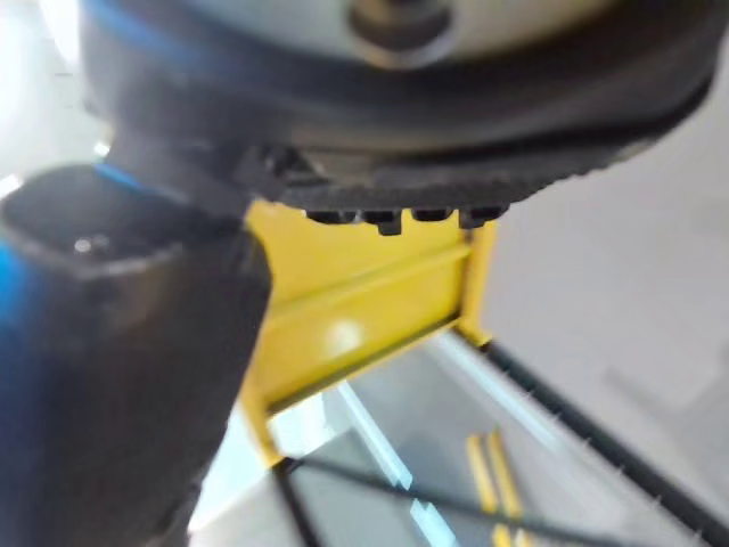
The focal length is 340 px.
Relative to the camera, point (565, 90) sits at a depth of 4.2 centimeters.
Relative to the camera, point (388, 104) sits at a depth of 4.2 centimeters.
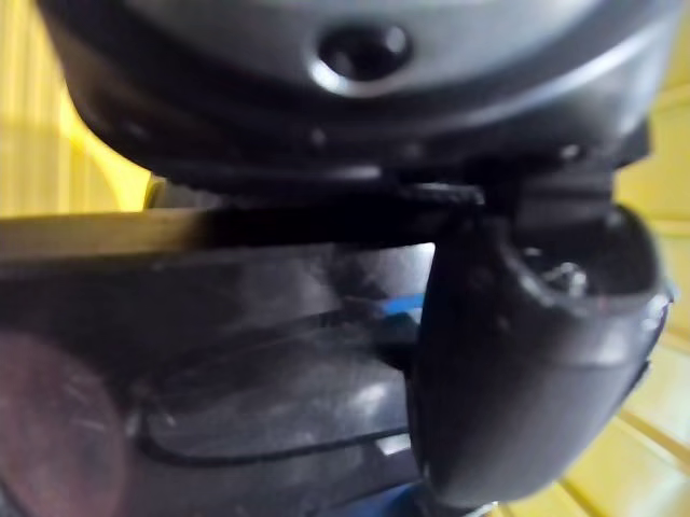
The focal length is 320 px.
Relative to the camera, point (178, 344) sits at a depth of 7.3 centimeters.
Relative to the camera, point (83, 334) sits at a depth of 6.7 centimeters.
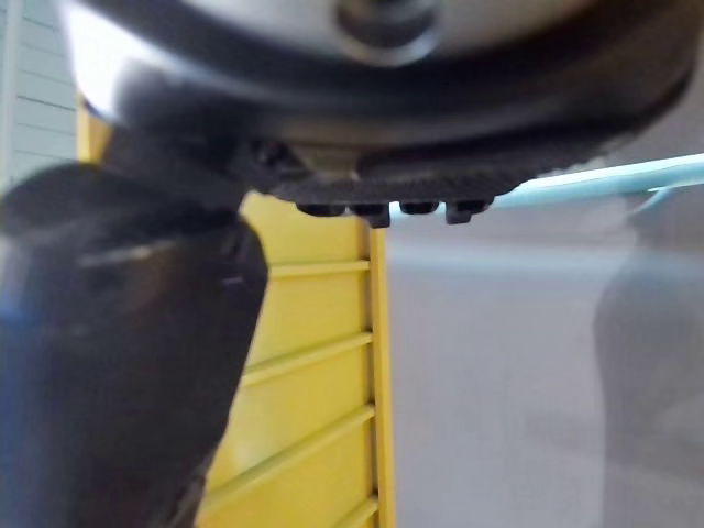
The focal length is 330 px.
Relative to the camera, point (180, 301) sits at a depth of 4.8 centimeters.
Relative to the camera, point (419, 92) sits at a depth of 4.8 centimeters.
